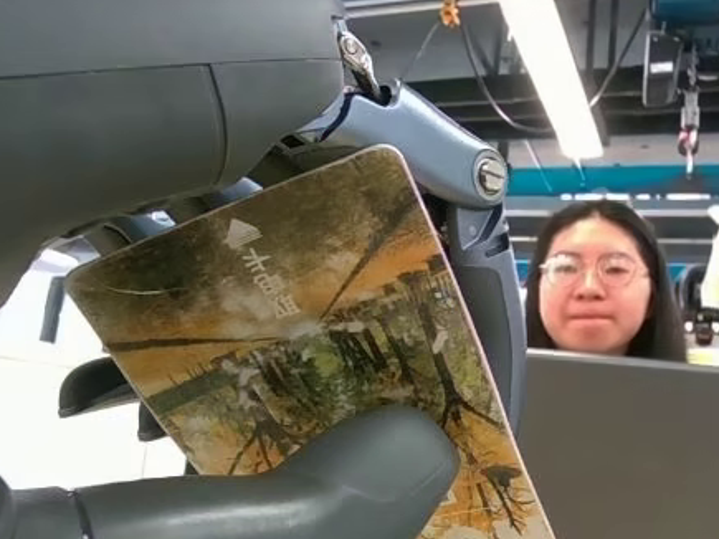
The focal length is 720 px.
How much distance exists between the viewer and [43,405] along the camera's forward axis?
22.67 inches

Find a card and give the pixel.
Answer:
(321, 366)

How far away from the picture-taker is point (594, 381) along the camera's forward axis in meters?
0.236

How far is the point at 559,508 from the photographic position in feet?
0.749

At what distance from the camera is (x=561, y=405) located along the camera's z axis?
0.775 ft
